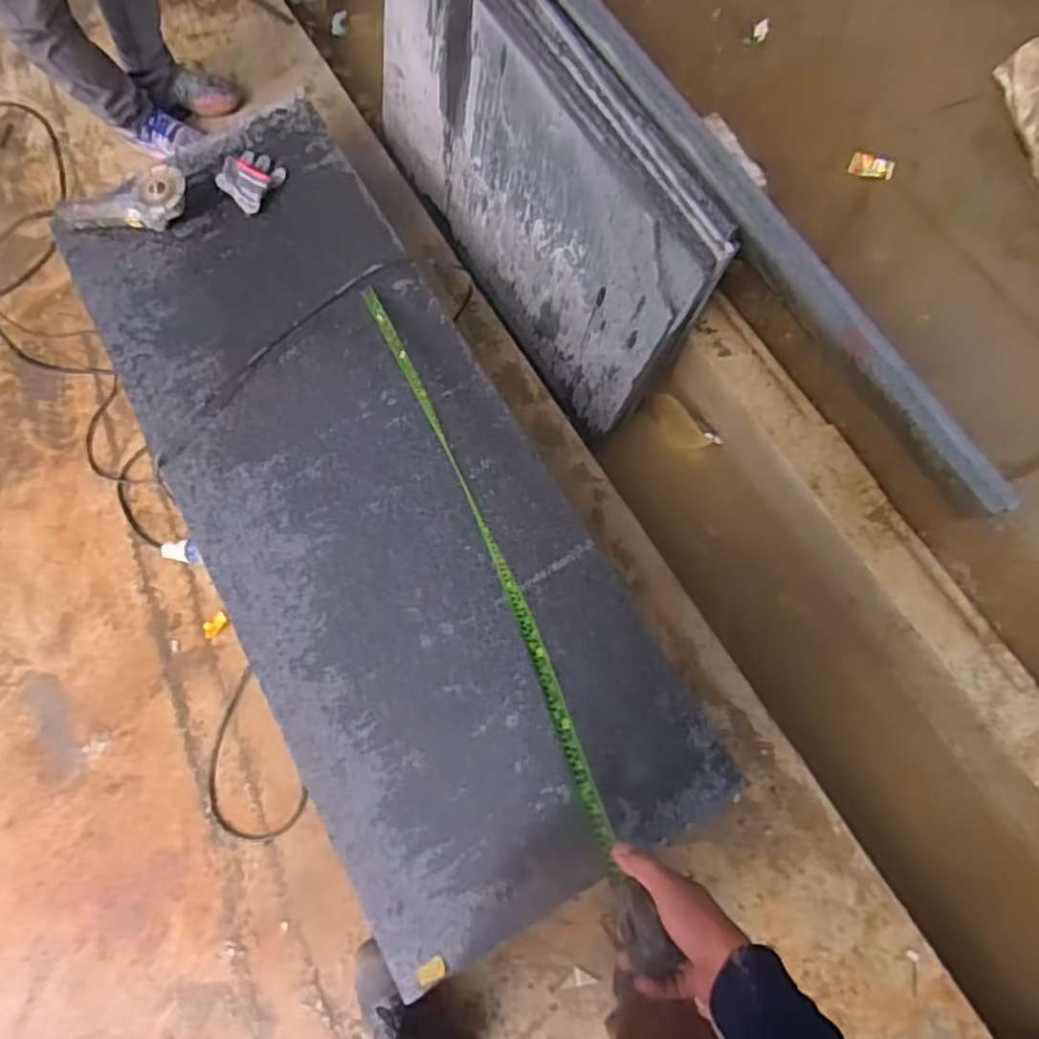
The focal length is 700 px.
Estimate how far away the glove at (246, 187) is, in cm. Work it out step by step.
Edge pixels: (267, 155), (231, 198)
Actual size ≈ 11.3 cm
Apparent size = √((267 − 231)² + (198 − 155)²) = 56 px
Depth = focal length × actual size / apparent size = 700 × 11.3 / 56 = 141.3 cm
